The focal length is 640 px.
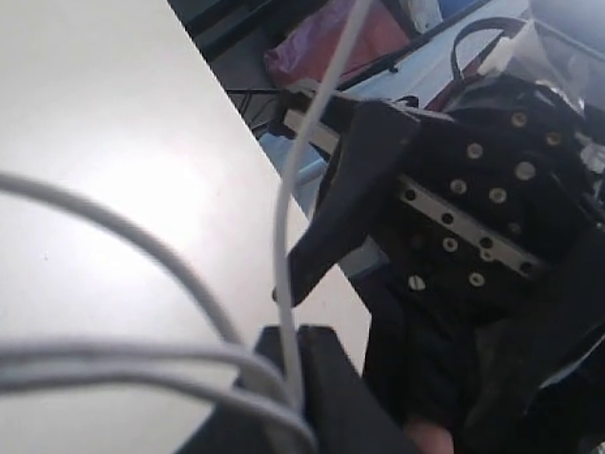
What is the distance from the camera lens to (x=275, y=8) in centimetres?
249.3

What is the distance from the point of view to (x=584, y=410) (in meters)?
1.152

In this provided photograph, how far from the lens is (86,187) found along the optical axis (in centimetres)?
49.7

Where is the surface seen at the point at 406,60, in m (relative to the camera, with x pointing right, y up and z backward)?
(0.390, 0.626, -2.398)

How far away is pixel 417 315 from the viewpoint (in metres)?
1.115

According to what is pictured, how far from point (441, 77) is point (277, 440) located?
7.512 ft

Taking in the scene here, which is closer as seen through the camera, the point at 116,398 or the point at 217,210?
the point at 116,398

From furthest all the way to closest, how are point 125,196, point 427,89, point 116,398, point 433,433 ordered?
point 427,89 → point 433,433 → point 125,196 → point 116,398

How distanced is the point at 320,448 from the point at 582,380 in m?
1.223

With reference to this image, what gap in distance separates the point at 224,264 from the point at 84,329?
0.219 metres

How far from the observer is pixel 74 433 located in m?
0.378

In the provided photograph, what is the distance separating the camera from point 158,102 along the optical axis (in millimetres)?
673

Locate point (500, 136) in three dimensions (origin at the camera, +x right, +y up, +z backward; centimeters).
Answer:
(6.7, 3.1, -21.8)

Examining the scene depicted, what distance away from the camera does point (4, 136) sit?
444mm

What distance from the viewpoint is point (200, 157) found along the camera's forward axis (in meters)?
0.697

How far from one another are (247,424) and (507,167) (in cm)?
16.0

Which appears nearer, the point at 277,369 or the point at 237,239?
the point at 277,369

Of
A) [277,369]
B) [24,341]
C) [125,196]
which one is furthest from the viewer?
[125,196]

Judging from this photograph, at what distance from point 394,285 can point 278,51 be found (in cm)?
265.0

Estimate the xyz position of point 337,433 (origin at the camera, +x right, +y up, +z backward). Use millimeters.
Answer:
(4, -26, -81)

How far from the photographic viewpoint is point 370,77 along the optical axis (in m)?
2.447

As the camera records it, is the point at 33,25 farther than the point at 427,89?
No

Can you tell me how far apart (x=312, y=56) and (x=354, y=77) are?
114.4 cm
